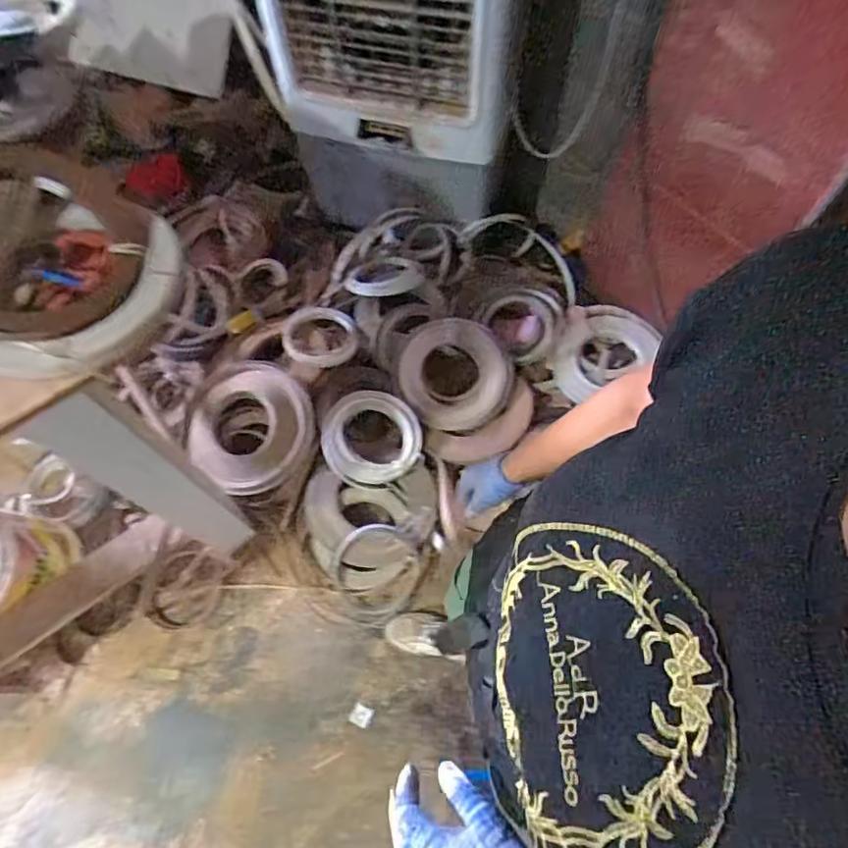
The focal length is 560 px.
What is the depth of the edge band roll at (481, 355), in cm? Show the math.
Endpoints: (397, 375), (514, 375)
True span ~ 32.3 cm
Span in pixels = 514 - 397 = 117 px
Distance = focal length * true span / span in pixels = 560 * 32.3 / 117 = 154.6 cm
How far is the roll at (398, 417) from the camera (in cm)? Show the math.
Endpoints: (320, 439), (423, 439)
True span ~ 26.8 cm
Span in pixels = 423 - 320 = 103 px
Distance = focal length * true span / span in pixels = 560 * 26.8 / 103 = 145.7 cm
